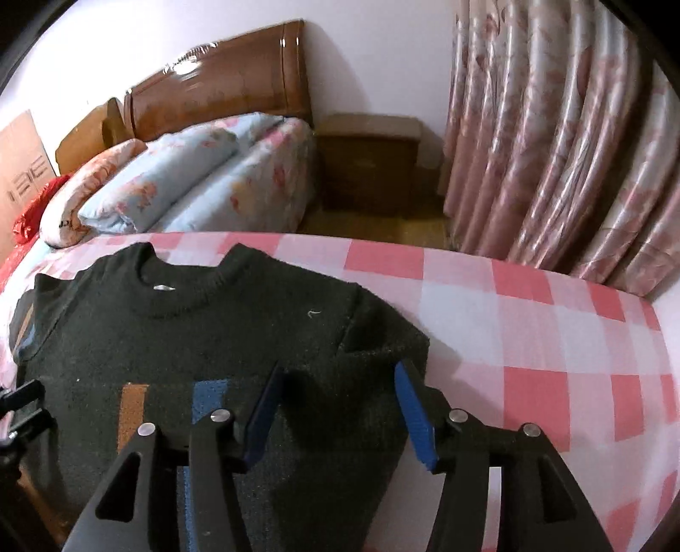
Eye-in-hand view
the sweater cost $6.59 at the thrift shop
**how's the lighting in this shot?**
it's fairly bright indoor light, with some shadows and dark corners at the edges.

**Which one's nearer, the checked sheet at <531, 340> or the point at <278, 445>?**
Between the checked sheet at <531, 340> and the point at <278, 445>, the one more in the foreground is the point at <278, 445>.

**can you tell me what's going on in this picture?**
black gripper fingers with blue pads are held over a dark sweater laid out on a red and white checked cloth, with a bed, a wooden nightstand and shiny pink curtains behind.

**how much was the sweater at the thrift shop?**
$6.59

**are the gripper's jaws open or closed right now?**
open

